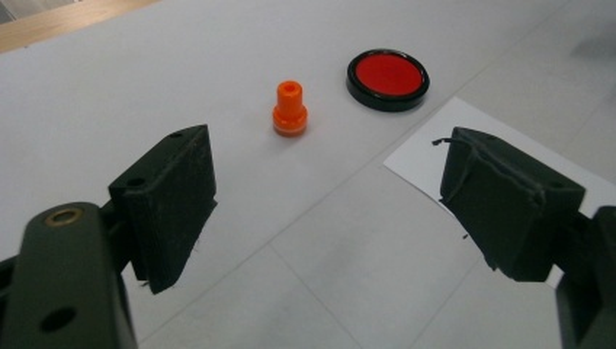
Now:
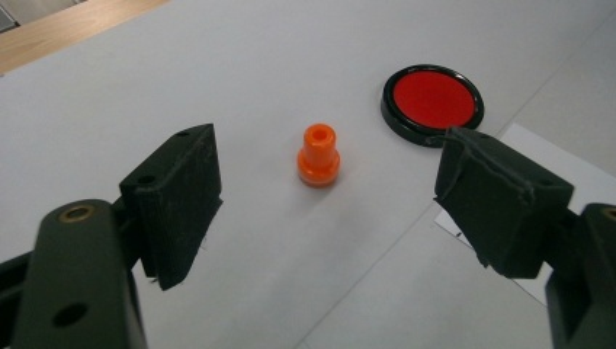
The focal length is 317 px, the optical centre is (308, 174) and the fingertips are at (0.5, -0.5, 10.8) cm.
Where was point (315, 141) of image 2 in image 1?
[286, 92]
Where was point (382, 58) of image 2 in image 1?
[350, 46]
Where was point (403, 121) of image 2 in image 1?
[363, 91]
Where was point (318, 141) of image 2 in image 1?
[288, 92]
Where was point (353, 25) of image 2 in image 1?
[328, 19]
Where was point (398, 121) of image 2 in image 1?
[359, 91]
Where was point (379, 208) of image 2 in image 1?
[338, 153]
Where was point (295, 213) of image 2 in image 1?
[269, 154]
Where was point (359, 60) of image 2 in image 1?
[331, 46]
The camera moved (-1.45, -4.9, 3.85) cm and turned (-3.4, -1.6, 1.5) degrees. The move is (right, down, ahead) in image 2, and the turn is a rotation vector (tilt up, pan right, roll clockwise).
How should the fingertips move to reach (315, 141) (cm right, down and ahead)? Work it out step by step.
In image 1: (286, 92)
Lens distortion: small
Corrected for the turn = (286, 92) rotated by (3.4, 1.6, -1.5) degrees = (292, 72)
Disparity in y = 72 − 141 = -69 px
Pixels from centre = 72 − 174 = -102 px
Depth = (focal length × move down − pixels from centre × move ahead) ÷ disparity = (317 × (-4.9) − (-102) × 3.85) ÷ (-69) = (-1553.3 − (-392.7)) ÷ (-69) = -1160.6 ÷ (-69) = 16.8 cm
Right of the camera = (x − centre x) × depth ÷ focal length = (315 − 308) × 16.8 ÷ 317 = 0.4 cm
Down from the camera = (y − centre y) × depth ÷ focal length = (141 − 174) × 16.8 ÷ 317 = -1.7 cm
From the fingertips = (right, down, depth) − fingertips = (0.4, -1.7, 16.8) − (0.5, -0.5, 10.8) = (-0.1, -1.2, 6.0) cm
Between the fingers? no
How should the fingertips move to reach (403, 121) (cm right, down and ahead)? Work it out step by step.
In image 1: (363, 91)
Lens distortion: small
Corrected for the turn = (363, 91) rotated by (3.4, 1.6, -1.5) degrees = (371, 68)
Disparity in y = 68 − 121 = -53 px
Pixels from centre = 68 − 174 = -106 px
Depth = (focal length × move down − pixels from centre × move ahead) ÷ disparity = (317 × (-4.9) − (-106) × 3.85) ÷ (-53) = (-1553.3 − (-408.1)) ÷ (-53) = -1145.2 ÷ (-53) = 21.6 cm
Right of the camera = (x − centre x) × depth ÷ focal length = (403 − 308) × 21.6 ÷ 317 = 6.5 cm
Down from the camera = (y − centre y) × depth ÷ focal length = (121 − 174) × 21.6 ÷ 317 = -3.6 cm
From the fingertips = (right, down, depth) − fingertips = (6.5, -3.6, 21.6) − (0.5, -0.5, 10.8) = (6.0, -3.1, 10.8) cm
Between the fingers? no
